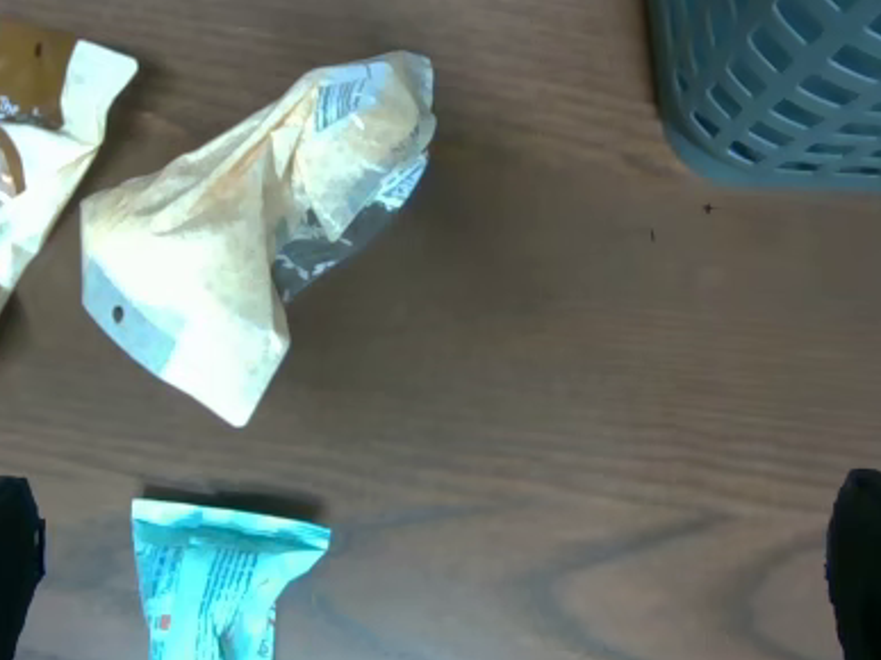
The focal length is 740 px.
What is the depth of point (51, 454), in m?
0.338
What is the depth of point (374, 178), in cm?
37.8
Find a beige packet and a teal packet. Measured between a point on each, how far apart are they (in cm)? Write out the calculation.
Beige packet: at (215, 233), depth ~ 31.6 cm
Teal packet: at (219, 556), depth ~ 29.3 cm
Gap across the image ~ 12.9 cm
Depth gap = 31.6 - 29.3 = 2.3 cm
Distance = sqrt(gap across the image**2 + depth gap**2) = sqrt(12.9**2 + 2.3**2) = 13.1 cm
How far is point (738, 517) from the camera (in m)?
0.357
